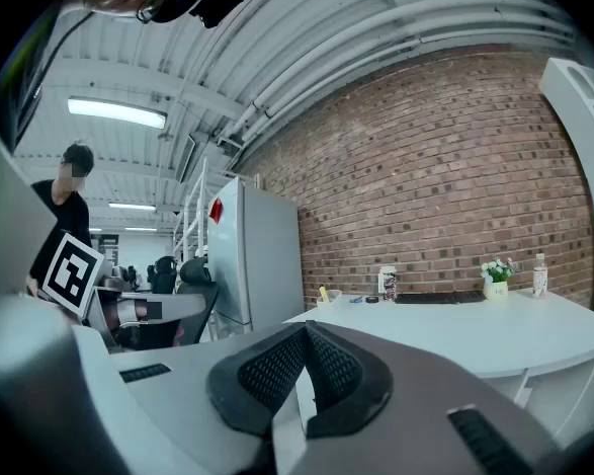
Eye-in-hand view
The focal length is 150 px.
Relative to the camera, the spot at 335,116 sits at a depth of 43.4 inches.
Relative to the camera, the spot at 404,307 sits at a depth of 22.5 inches.
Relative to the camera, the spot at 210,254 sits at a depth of 40.6 inches.
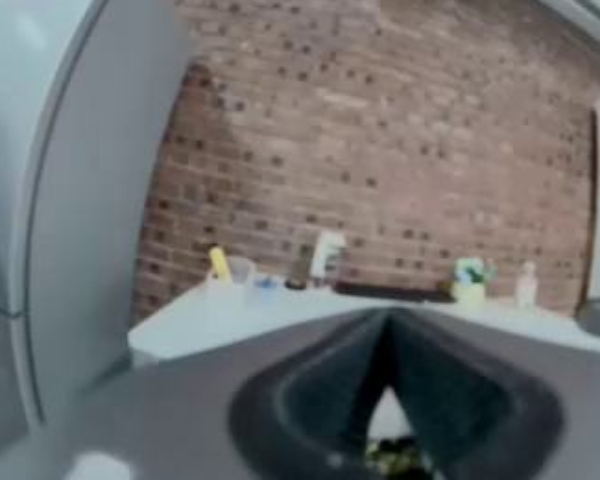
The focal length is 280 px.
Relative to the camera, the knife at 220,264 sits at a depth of 28.1 inches.
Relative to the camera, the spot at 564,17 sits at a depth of 33.8 inches.
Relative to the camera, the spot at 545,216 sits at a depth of 39.9 inches.
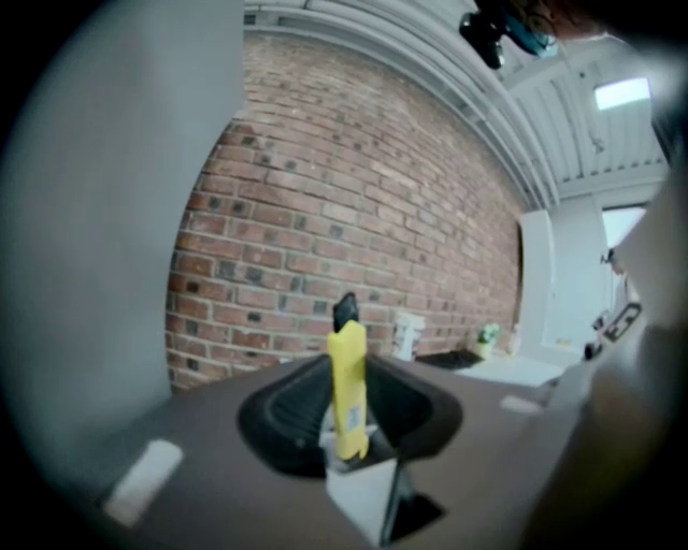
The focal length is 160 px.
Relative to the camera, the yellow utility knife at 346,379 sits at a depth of 3.9 inches.
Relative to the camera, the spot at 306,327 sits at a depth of 17.5 inches.
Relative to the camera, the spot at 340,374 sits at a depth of 3.8 inches.
